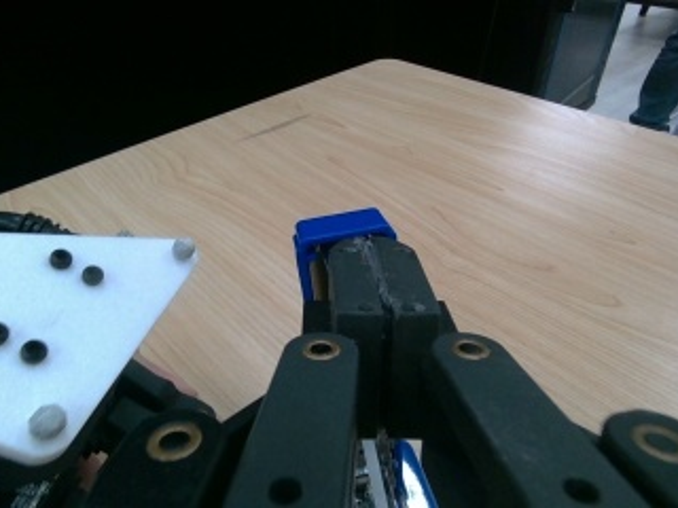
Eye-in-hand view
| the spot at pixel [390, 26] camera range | 1044mm |
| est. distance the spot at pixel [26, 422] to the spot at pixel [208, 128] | 446mm |
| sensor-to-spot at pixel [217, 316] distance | 275mm |
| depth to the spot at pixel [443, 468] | 69mm |
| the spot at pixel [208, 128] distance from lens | 482mm |
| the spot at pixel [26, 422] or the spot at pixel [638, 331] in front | the spot at pixel [26, 422] |
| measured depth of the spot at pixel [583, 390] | 225mm |
